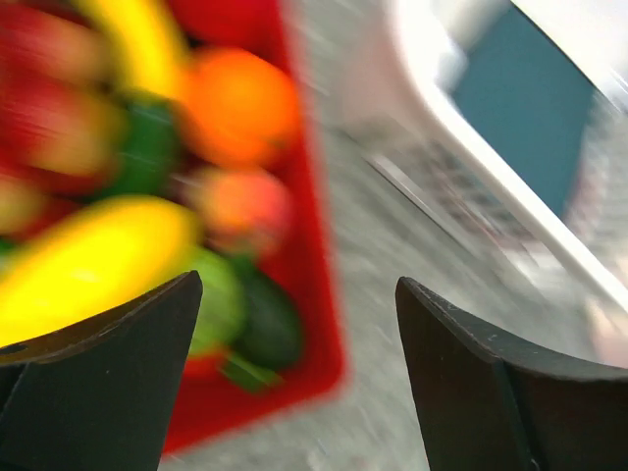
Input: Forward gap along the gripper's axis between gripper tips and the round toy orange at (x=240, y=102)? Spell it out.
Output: Thirteen centimetres.
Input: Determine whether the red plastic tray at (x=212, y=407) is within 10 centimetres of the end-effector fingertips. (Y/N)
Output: N.
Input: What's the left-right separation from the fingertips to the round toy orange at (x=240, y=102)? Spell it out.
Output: Left four centimetres.
